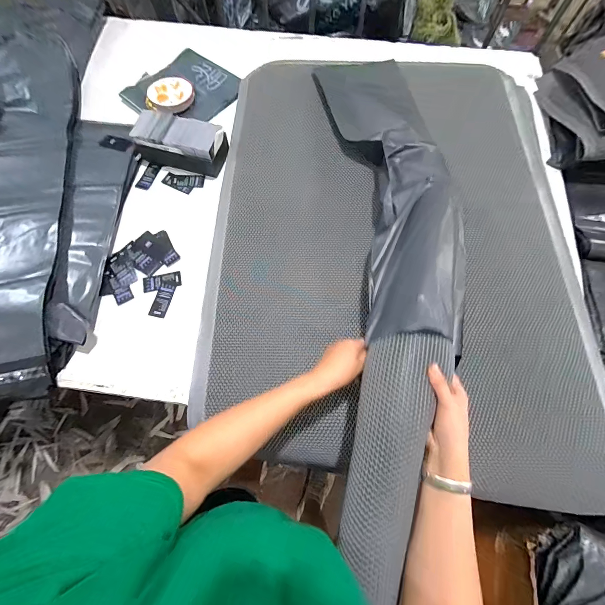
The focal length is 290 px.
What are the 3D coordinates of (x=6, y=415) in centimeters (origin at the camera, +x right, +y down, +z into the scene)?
(-126.9, 48.4, 126.0)

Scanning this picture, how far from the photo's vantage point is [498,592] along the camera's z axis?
0.692 metres

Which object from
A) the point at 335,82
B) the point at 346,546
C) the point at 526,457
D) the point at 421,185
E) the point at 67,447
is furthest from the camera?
the point at 67,447

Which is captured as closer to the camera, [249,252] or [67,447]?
[249,252]

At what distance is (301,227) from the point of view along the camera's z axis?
713 mm

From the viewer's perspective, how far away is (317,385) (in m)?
0.433

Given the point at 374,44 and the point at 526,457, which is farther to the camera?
the point at 374,44

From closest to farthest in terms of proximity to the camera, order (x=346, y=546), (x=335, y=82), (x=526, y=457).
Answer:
(x=346, y=546) < (x=526, y=457) < (x=335, y=82)

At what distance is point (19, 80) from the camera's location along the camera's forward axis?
85.5cm

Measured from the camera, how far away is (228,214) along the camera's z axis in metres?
0.683

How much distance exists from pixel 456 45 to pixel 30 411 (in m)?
2.148

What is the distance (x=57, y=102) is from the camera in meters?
0.833

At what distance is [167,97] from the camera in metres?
0.847

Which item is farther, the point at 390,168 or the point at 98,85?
the point at 98,85

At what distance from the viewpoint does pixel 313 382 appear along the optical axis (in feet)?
1.420

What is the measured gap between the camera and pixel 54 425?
1.262 meters

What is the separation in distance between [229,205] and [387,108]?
0.469 meters

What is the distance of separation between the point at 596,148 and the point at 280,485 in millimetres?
1449

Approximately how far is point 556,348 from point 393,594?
1.851 feet

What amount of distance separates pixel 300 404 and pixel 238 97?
34.59 inches

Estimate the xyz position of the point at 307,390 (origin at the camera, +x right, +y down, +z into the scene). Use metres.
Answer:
(0.007, 0.128, 0.429)

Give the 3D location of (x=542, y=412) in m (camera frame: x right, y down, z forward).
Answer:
(0.527, 0.241, 0.646)

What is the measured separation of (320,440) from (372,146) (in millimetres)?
671
